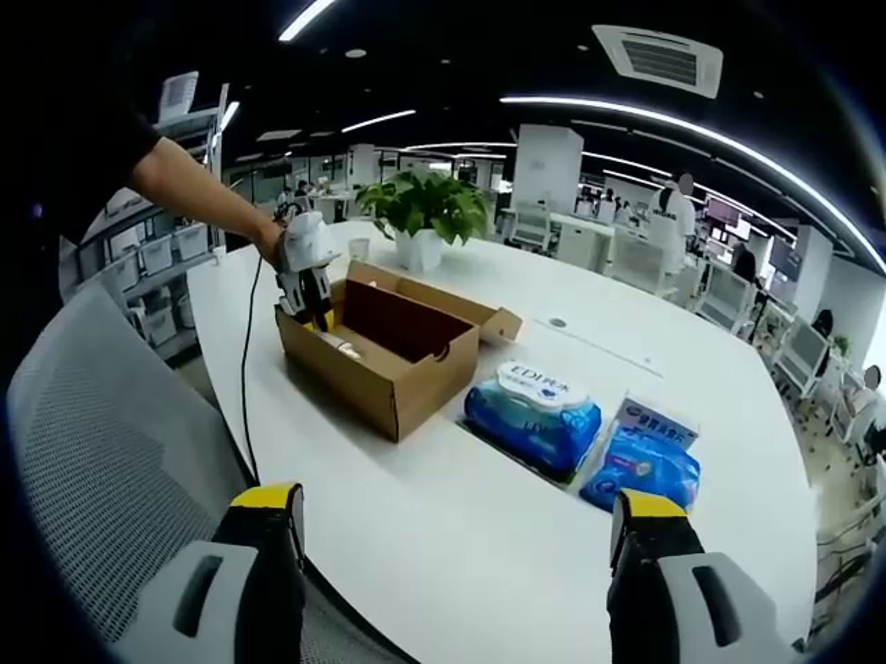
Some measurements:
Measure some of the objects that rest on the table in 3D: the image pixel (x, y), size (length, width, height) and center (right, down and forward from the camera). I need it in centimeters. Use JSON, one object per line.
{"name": "blue plastic package", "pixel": [548, 422], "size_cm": [14.2, 7.2, 7.1], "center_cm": [9.9, 9.6, 30.3]}

